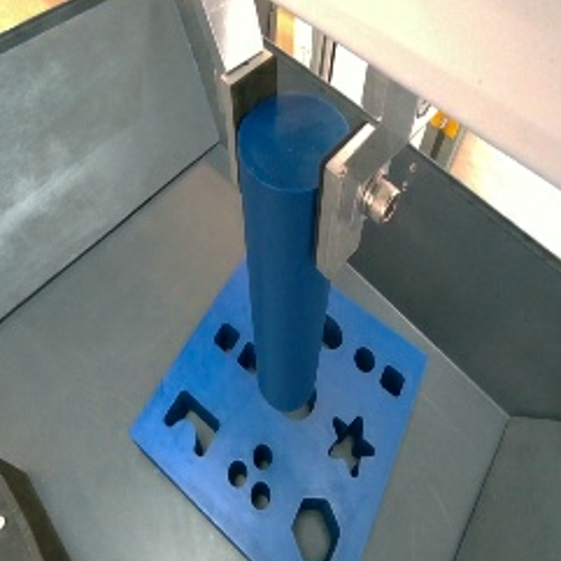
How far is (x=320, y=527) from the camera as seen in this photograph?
0.367m

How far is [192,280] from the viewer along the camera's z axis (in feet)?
1.606

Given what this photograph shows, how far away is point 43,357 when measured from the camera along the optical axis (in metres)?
0.432

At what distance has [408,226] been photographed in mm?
436

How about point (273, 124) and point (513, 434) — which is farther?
point (513, 434)

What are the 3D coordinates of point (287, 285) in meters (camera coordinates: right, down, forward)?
(0.003, 0.001, 0.147)

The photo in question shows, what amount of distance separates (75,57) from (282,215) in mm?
505

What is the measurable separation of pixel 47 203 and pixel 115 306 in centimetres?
13.7

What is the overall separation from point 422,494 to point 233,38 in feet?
1.293

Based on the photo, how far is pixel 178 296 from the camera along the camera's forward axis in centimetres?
47.7

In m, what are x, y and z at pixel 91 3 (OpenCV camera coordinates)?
(-0.265, -0.292, 0.501)

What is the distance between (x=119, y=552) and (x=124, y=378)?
139mm

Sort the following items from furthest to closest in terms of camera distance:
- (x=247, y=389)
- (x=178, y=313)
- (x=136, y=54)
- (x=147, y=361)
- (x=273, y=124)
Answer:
(x=136, y=54), (x=178, y=313), (x=147, y=361), (x=247, y=389), (x=273, y=124)

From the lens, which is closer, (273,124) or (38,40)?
(273,124)

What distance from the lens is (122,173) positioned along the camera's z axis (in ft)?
1.702

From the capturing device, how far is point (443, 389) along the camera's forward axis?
0.442 meters

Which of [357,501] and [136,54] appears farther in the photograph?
[136,54]

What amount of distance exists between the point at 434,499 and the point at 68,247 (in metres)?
0.506

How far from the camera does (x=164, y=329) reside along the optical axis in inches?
17.98

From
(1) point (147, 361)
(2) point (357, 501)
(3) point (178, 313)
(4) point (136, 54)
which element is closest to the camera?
(2) point (357, 501)

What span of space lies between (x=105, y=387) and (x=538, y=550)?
456 millimetres

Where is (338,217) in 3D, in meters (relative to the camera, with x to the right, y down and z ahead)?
(0.018, -0.015, 0.114)

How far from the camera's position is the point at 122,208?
20.45 inches
